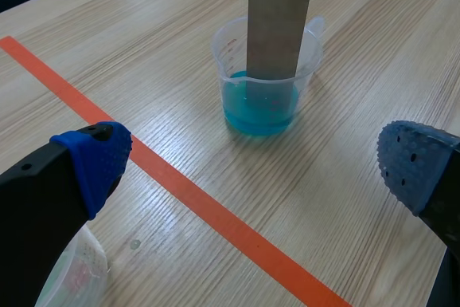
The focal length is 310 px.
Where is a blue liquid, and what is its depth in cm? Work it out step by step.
Location: (260, 109)
Opposite edges: (224, 107), (294, 110)
Size in pixels = sqrt((294 - 224)^2 + (110 - 107)^2) = 70 px
Physical size ≈ 6.7 cm
Distance from the camera = focal length * physical size / size in pixels = 310 * 6.7 / 70 = 29.7 cm
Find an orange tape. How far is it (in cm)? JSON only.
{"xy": [274, 262], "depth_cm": 23.6}
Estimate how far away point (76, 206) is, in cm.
8.7
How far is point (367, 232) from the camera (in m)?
0.251
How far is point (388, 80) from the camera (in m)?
0.364
